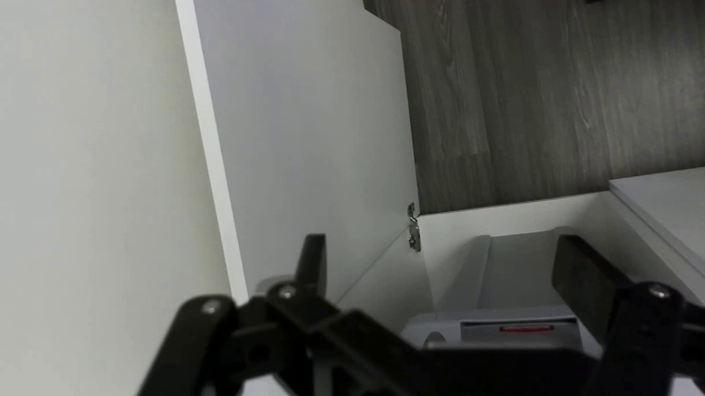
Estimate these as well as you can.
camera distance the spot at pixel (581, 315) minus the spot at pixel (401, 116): -87.8cm
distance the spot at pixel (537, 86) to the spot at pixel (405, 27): 38.5cm
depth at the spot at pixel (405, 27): 116.6cm
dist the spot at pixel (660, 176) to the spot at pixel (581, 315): 99.2cm
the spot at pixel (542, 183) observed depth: 109.7cm
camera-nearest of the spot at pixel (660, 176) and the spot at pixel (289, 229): the spot at pixel (289, 229)
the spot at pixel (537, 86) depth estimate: 106.4cm
